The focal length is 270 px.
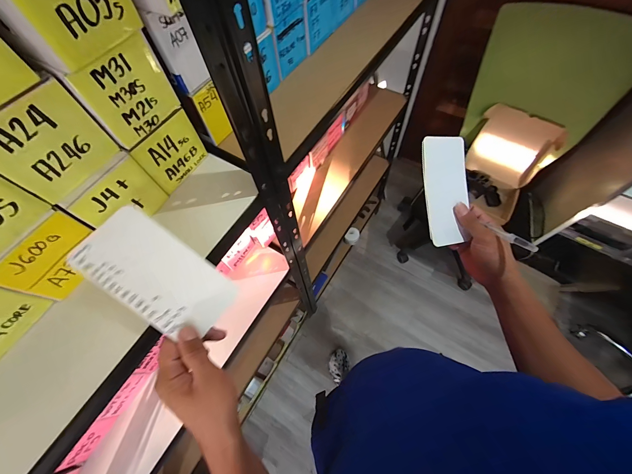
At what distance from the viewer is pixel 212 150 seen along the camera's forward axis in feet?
1.488

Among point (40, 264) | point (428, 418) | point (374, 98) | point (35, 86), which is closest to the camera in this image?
point (35, 86)

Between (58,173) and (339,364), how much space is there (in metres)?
1.330

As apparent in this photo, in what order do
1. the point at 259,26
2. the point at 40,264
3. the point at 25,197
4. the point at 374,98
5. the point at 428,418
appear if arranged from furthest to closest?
1. the point at 374,98
2. the point at 428,418
3. the point at 259,26
4. the point at 40,264
5. the point at 25,197

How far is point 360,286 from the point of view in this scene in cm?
157.5

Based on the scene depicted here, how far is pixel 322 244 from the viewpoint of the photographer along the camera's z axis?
1.668 m

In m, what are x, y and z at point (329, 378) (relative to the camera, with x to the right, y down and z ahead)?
(0.069, 0.719, 1.369)

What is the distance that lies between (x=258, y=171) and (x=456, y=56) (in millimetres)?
1396

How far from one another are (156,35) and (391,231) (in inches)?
58.86

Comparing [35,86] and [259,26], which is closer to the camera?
[35,86]

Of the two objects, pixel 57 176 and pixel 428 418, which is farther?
pixel 428 418

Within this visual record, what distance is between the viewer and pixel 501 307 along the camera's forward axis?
427 millimetres

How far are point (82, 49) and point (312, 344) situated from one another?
1.416 meters

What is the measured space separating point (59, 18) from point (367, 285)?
1.527m

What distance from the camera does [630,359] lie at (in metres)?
1.337

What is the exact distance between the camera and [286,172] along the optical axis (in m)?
0.450

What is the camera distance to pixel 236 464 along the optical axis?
0.986 feet

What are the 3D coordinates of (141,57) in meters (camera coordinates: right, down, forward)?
(-0.193, -0.199, 0.300)

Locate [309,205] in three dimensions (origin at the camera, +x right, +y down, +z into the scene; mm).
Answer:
(-20, -94, 812)

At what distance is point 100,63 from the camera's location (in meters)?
0.269

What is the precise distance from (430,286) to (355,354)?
579 millimetres

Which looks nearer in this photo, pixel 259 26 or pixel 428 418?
pixel 259 26

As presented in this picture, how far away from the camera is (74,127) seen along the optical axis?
287 millimetres
